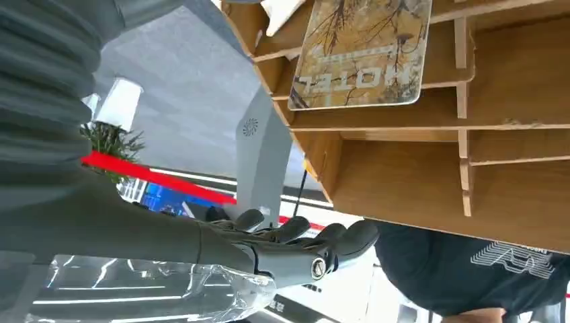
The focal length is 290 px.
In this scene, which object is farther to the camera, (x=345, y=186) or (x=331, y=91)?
(x=345, y=186)

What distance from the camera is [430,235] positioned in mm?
686

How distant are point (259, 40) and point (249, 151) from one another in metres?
1.18

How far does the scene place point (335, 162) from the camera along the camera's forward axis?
23.7 centimetres

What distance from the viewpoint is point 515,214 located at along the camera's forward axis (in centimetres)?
16.4

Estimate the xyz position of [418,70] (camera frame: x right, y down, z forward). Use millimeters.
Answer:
(44, -31, 96)

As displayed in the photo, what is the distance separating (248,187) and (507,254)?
90.9 cm

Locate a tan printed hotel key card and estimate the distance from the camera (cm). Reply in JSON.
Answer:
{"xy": [363, 50], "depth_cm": 11.1}

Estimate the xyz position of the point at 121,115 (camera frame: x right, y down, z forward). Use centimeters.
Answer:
(-146.8, -43.2, 258.4)

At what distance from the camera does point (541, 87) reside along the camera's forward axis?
11.4 cm

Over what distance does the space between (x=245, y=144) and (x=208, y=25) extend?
76.1 centimetres

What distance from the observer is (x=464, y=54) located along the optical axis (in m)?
0.11

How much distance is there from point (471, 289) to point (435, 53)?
736mm

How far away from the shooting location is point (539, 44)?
12.0 centimetres

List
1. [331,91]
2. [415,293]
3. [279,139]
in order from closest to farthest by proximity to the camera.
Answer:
[331,91]
[415,293]
[279,139]

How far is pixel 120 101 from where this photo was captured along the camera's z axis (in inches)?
101.21

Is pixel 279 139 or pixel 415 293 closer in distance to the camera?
pixel 415 293

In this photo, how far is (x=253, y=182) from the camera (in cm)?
124.8
